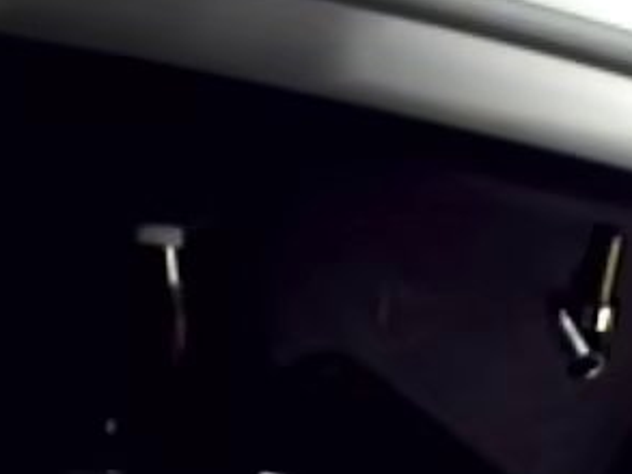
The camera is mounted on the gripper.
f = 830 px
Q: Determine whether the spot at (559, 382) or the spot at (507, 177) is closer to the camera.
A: The spot at (507, 177).
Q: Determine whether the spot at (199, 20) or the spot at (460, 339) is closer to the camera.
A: The spot at (199, 20).
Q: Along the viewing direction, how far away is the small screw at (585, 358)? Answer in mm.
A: 183 millimeters.
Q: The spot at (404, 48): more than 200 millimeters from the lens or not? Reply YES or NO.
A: NO.
